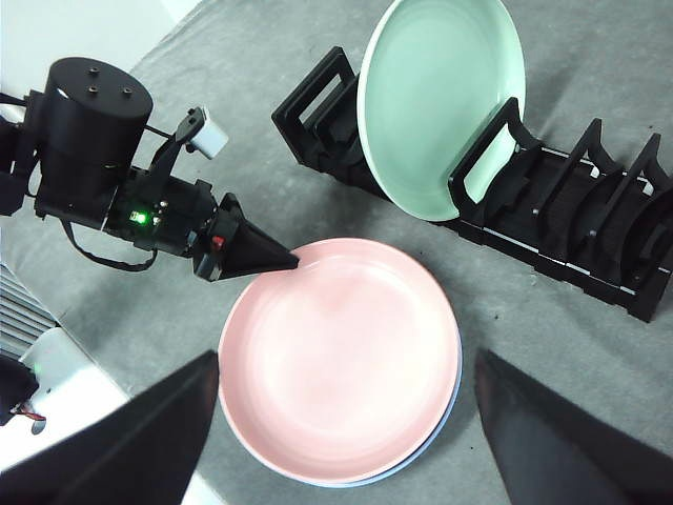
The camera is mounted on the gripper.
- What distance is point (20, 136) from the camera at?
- It's roughly 31.4 centimeters from the lens.
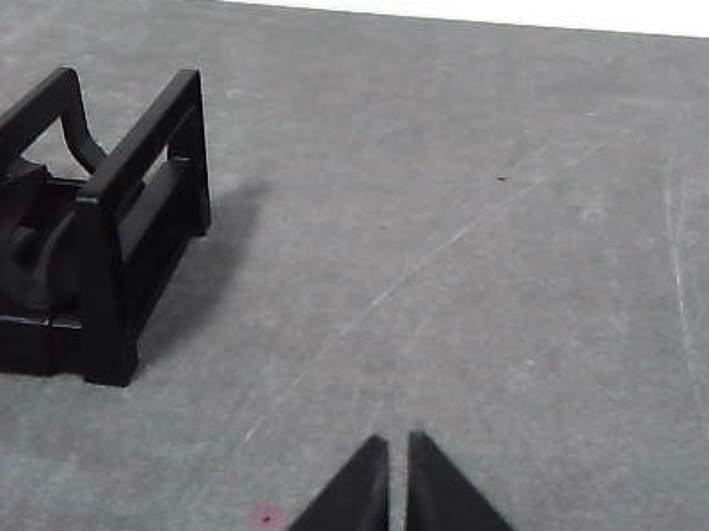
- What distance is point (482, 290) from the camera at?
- It's roughly 35.7 centimeters from the lens.
